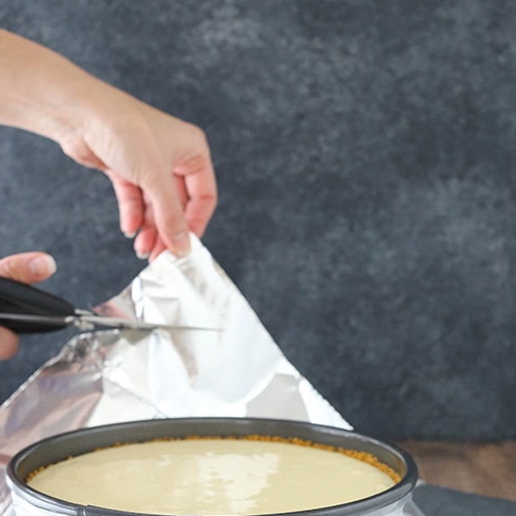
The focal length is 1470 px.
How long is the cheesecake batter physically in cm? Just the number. 21.6
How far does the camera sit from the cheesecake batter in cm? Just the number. 86.3
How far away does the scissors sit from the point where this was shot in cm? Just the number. 96.6
